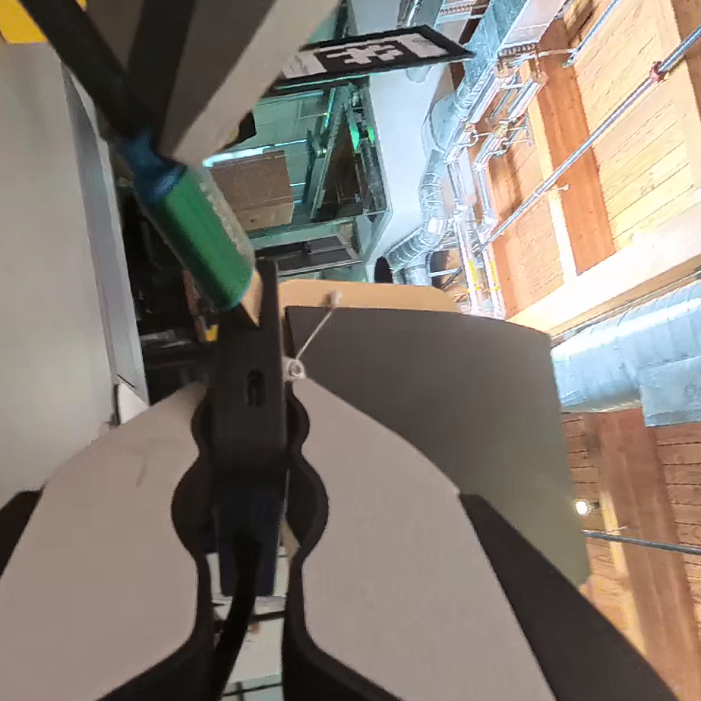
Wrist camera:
Guess how far the point at [544, 641] is from the lens. I need it in centimetres.
Answer: 7.2 centimeters
Distance to the point at [523, 494] exceeds distance to the point at [211, 506] by how much? I need it in centimetres.
Answer: 51.1 centimeters
Tell me which of the point at [362, 526] and the point at [9, 371] sits nearer to the lens.
Answer: The point at [362, 526]
Which is nearest the camera out of the point at [376, 566] and the point at [272, 507]?
Answer: The point at [376, 566]
Between the point at [544, 641] and the point at [376, 566], how far is it? I need it in centimetres.
Answer: 2.1 centimeters
Could you work out the distance between the point at [272, 507] and the point at [9, 371]? I need it in centimetres.
Answer: 17.4 centimeters
